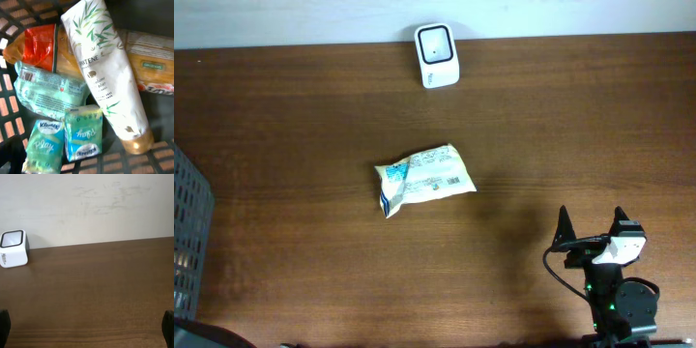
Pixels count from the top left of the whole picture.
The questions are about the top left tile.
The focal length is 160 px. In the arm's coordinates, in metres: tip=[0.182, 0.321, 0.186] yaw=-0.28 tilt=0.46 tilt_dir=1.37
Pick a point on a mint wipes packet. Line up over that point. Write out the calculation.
Mint wipes packet: pixel (47, 94)
Spot straight below the gripper: (103, 112)
Gap right in the picture ≈ -0.084 m
Gap up in the picture ≈ 0.024 m
Picture right, in the arm's axes = (cos(yaw), sin(yaw)) = (cos(-0.28), sin(-0.28)) = (0.961, -0.276)
Picture up, in the arm's axes = (-sin(yaw), cos(yaw)) = (0.276, 0.961)
Move = gap right × picture right + gap up × picture up = -0.084 × (0.961, -0.276) + 0.024 × (0.276, 0.961) = (-0.074, 0.046) m
New position = tip + move = (0.182, 0.321) + (-0.074, 0.046) = (0.108, 0.367) m
Distance to move = √((-0.074)² + 0.046²) = 0.087 m
Lined up to begin with (within 0.02 m)? 0.087 ≥ 0.02, so no
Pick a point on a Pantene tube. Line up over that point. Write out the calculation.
Pantene tube: pixel (105, 67)
Spot straight below the gripper: (103, 112)
Gap right in the picture ≈ 0.002 m
Gap up in the picture ≈ 0.059 m
Picture right, in the arm's axes = (cos(yaw), sin(yaw)) = (cos(-0.28), sin(-0.28)) = (0.961, -0.276)
Picture up, in the arm's axes = (-sin(yaw), cos(yaw)) = (0.276, 0.961)
Move = gap right × picture right + gap up × picture up = 0.002 × (0.961, -0.276) + 0.059 × (0.276, 0.961) = (0.018, 0.056) m
New position = tip + move = (0.182, 0.321) + (0.018, 0.056) = (0.200, 0.377) m
Distance to move = √(0.018² + 0.056²) = 0.059 m
Lined up to begin with (within 0.02 m)? 0.059 ≥ 0.02, so no
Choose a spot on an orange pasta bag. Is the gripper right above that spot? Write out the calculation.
Orange pasta bag: pixel (173, 63)
Spot straight below the gripper: (103, 112)
Gap right in the picture ≈ 0.093 m
Gap up in the picture ≈ 0.068 m
Picture right, in the arm's axes = (cos(yaw), sin(yaw)) = (cos(-0.28), sin(-0.28)) = (0.961, -0.276)
Picture up, in the arm's axes = (-sin(yaw), cos(yaw)) = (0.276, 0.961)
Move = gap right × picture right + gap up × picture up = 0.093 × (0.961, -0.276) + 0.068 × (0.276, 0.961) = (0.108, 0.040) m
New position = tip + move = (0.182, 0.321) + (0.108, 0.040) = (0.290, 0.361) m
Distance to move = √(0.108² + 0.040²) = 0.115 m
Lined up (within 0.02 m)? 0.115 ≥ 0.02, so no
